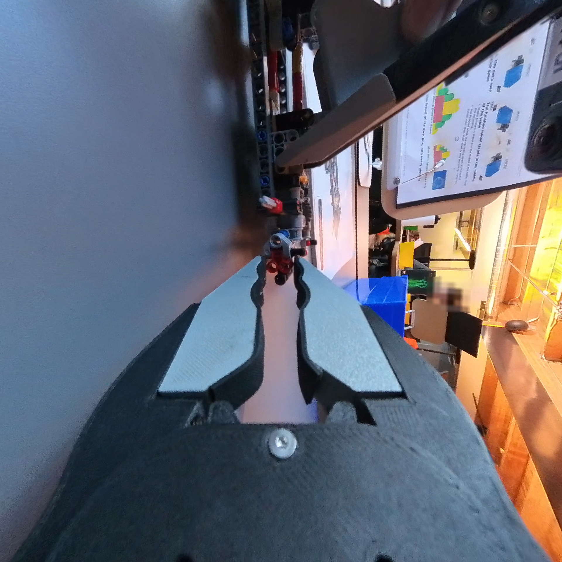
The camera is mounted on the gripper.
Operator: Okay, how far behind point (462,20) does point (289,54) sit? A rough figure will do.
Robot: 8 cm
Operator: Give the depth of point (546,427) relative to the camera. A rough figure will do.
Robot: 370 cm
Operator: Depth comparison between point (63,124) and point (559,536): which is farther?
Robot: point (559,536)
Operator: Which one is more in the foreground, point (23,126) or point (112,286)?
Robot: point (23,126)
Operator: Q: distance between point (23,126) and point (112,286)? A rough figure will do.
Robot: 5 cm
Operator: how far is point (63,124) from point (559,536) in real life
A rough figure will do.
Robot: 642 cm
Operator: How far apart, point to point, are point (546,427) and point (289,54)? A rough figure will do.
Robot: 599 cm
